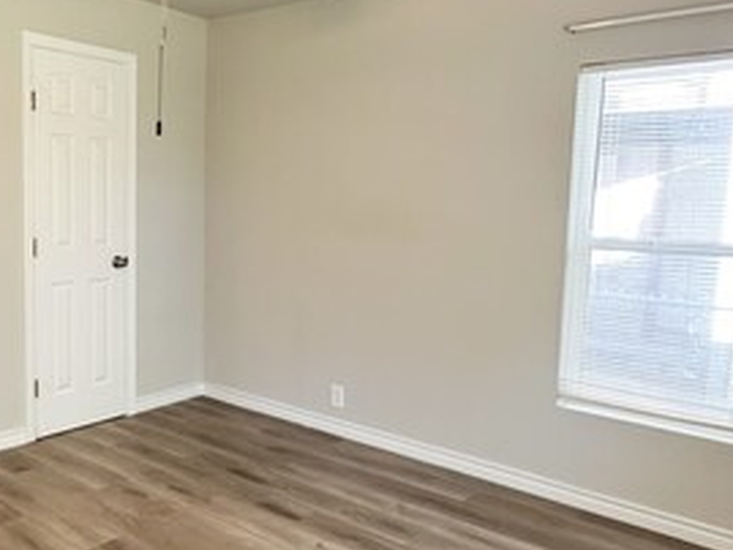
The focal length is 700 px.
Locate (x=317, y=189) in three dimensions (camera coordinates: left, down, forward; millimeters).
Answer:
(330, -501, 4121)

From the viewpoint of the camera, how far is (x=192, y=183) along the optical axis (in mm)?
4521

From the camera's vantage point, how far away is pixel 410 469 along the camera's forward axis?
372cm

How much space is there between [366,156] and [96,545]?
2398mm

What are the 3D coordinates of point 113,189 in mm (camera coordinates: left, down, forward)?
(1529, -511, 3963)

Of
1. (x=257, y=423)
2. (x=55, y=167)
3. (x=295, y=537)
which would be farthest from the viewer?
(x=257, y=423)

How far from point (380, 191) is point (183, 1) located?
1.64 metres

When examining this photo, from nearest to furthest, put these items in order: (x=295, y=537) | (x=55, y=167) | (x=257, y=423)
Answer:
(x=295, y=537)
(x=55, y=167)
(x=257, y=423)

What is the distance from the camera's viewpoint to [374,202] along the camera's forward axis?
3924 mm

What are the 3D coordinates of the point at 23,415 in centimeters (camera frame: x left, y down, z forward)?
(187, 76, 352)

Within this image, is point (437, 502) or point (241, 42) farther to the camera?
point (241, 42)

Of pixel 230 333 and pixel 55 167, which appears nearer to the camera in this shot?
pixel 55 167

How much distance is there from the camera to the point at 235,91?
4.40m

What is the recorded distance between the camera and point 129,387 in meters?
4.18

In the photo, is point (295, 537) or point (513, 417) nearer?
point (295, 537)

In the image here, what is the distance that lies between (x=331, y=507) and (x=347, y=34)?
2.49m

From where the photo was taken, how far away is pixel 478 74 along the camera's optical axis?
359 cm

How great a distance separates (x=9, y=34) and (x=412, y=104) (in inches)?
82.9

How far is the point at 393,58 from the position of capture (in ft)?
12.5

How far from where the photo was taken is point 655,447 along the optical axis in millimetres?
3288

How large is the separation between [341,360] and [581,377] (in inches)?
50.1

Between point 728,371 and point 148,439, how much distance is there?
2759 millimetres

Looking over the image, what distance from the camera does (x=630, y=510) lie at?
11.0 ft
